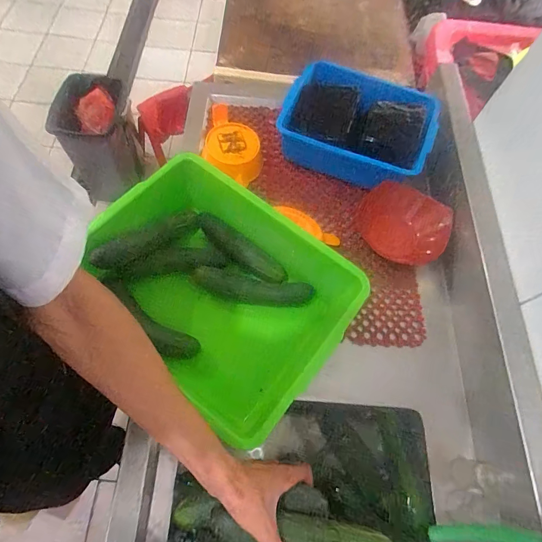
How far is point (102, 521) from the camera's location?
1136mm

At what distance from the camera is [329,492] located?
1.720ft

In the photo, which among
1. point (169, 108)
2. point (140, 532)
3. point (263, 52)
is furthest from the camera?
point (169, 108)

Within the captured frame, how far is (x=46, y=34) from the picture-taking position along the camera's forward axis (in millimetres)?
2028

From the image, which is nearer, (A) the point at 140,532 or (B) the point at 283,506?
(B) the point at 283,506

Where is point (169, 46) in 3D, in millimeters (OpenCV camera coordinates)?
(-672, -1467, 2309)

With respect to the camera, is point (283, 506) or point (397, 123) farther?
point (397, 123)

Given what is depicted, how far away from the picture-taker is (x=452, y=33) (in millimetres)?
1097

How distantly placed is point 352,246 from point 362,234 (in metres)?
0.037

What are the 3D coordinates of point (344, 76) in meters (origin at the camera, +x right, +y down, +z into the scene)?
(0.152, -0.404, 0.754)

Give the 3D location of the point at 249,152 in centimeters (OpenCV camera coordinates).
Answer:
(-4.5, -24.3, 72.4)

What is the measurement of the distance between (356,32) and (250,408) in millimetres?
1017

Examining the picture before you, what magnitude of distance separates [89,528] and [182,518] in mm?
1047

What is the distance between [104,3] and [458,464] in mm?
2737

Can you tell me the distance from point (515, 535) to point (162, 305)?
0.555 metres

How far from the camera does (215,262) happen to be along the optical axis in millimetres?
616

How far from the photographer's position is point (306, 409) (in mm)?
573

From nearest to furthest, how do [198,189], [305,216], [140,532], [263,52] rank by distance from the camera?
[140,532] < [198,189] < [305,216] < [263,52]

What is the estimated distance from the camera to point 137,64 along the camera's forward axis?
207.5 cm

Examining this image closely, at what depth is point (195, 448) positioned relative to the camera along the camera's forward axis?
35.0 cm

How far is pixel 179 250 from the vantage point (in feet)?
1.971

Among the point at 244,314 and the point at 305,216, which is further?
the point at 305,216

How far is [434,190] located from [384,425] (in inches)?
19.25
